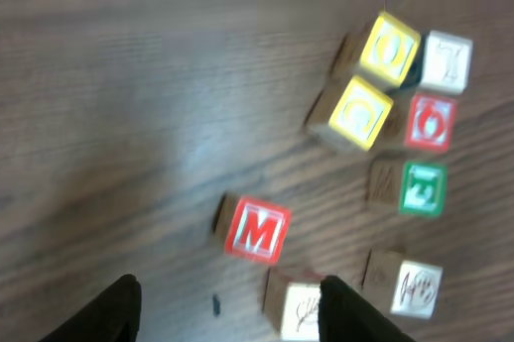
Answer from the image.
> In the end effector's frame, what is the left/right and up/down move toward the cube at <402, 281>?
0.105 metres to the right and 0.065 metres down.
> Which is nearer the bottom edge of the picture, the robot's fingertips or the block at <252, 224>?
The robot's fingertips.
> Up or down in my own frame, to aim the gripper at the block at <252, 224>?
Down.
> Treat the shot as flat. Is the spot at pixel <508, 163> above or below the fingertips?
Above.
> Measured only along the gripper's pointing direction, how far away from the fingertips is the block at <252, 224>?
0.069 metres.
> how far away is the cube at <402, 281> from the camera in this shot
0.189 metres.
